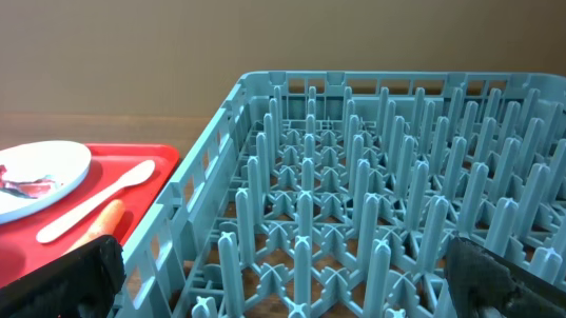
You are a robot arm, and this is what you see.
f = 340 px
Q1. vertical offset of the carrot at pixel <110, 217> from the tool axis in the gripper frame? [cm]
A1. The up/down offset of the carrot at pixel <110, 217> from the tool axis, in the end effector's frame, is 16.8 centimetres down.

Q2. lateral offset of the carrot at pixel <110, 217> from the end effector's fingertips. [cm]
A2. 18.7 centimetres to the left to line up with the carrot at pixel <110, 217>.

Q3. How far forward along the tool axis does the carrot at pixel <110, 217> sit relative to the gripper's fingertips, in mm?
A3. Around 218 millimetres forward.

